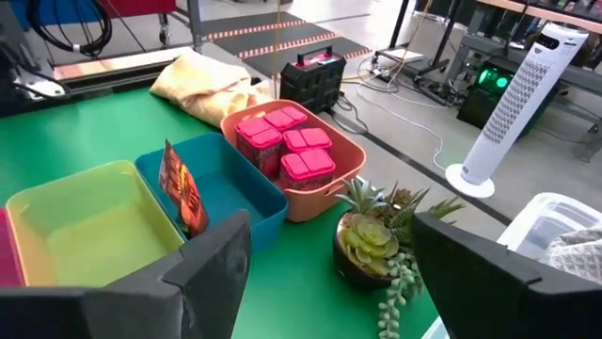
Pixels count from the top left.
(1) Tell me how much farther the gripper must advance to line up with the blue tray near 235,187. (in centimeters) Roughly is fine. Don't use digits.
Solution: thirty-three centimetres
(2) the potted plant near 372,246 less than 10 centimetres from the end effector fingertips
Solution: no
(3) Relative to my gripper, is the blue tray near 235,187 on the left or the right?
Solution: left
